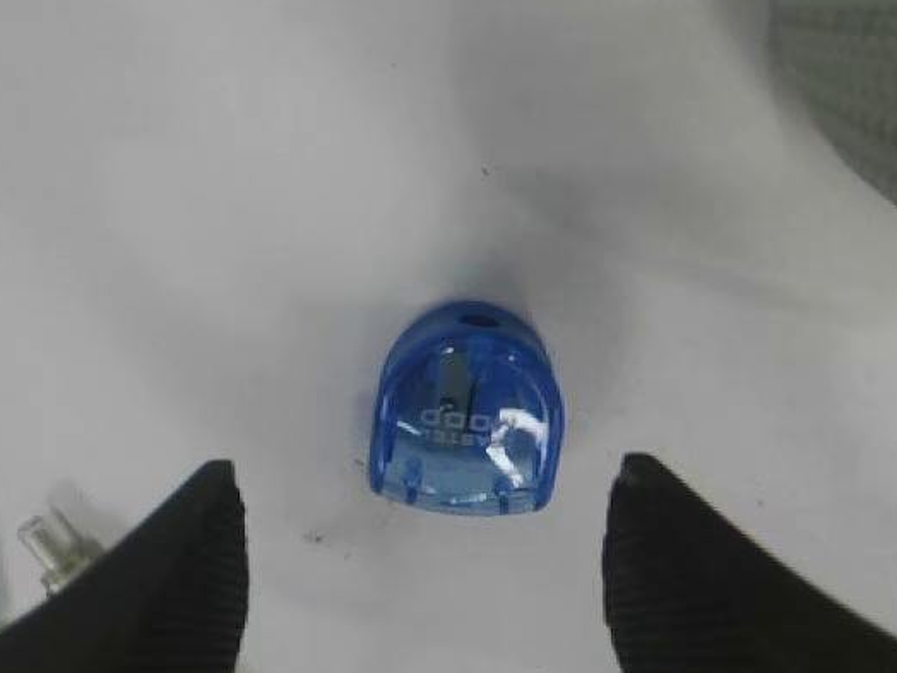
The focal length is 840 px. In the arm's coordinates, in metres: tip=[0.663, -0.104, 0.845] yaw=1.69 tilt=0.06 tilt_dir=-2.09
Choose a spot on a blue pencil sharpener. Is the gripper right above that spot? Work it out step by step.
Blue pencil sharpener: pixel (469, 404)
Going straight down, the gripper lands at: (426, 367)
Gap right in the picture ≈ 0.008 m
Gap up in the picture ≈ -0.008 m
Picture right, in the arm's axes = (cos(yaw), sin(yaw)) = (cos(1.69), sin(1.69)) = (-0.119, 0.993)
Picture up, in the arm's axes = (-sin(yaw), cos(yaw)) = (-0.993, -0.119)
Move = gap right · picture right + gap up · picture up = 0.008 · (-0.119, 0.993) + (-0.008) · (-0.993, -0.119) = (0.007, 0.009) m
Goal = tip + move = (0.663, -0.104) + (0.007, 0.009) = (0.670, -0.095) m
Length of the move = √(0.007² + 0.009²) = 0.011 m
Lined up (within 0.02 m)? 0.011 < 0.02, so yes
